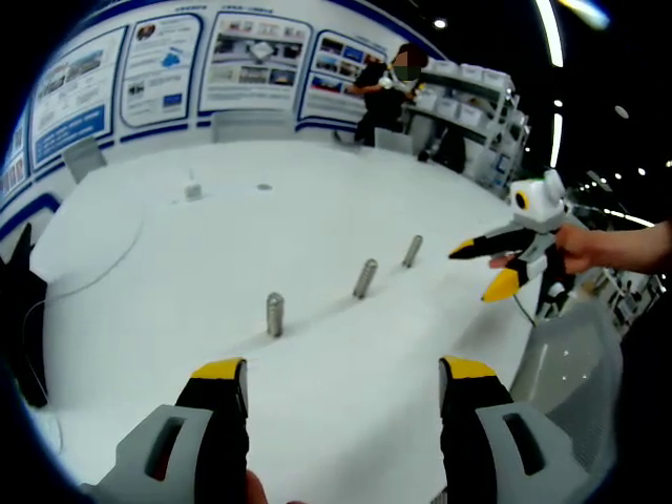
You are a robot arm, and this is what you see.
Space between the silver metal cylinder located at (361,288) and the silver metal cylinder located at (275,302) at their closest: 10.5 cm
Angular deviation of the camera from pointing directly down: 54 degrees
